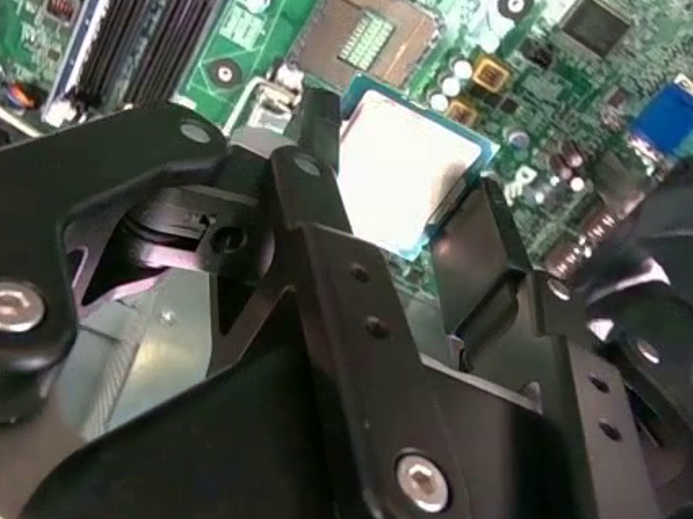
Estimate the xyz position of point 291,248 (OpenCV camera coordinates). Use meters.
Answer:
(-0.008, -0.002, 0.092)

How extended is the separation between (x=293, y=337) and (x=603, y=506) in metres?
0.04

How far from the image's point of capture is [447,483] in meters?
0.07

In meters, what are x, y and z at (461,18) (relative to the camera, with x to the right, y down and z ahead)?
(0.040, -0.085, 0.221)

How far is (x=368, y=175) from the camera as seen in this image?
0.15 metres

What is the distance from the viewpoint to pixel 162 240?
0.344 ft

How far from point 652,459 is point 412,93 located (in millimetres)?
164

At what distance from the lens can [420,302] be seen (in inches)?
11.91

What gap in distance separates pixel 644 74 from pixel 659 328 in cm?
10.5

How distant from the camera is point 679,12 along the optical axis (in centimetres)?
21.9

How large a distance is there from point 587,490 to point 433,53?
0.18 m

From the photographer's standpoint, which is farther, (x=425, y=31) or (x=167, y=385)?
(x=425, y=31)

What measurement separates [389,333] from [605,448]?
1.22 inches

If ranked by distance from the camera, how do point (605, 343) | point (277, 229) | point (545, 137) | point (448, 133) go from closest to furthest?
point (277, 229) → point (605, 343) → point (448, 133) → point (545, 137)

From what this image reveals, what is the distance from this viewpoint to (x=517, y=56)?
0.23 m

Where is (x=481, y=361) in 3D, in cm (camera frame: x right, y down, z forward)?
(2.5, 1.9, 12.2)

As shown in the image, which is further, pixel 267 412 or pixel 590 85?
pixel 590 85

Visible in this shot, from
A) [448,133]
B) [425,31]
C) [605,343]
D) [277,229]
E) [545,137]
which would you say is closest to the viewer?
[277,229]

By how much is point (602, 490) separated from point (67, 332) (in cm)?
6.2

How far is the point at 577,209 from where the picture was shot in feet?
0.88

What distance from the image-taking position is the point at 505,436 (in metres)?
0.09

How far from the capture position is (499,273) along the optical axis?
5.02 inches

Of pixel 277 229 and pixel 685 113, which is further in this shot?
pixel 685 113
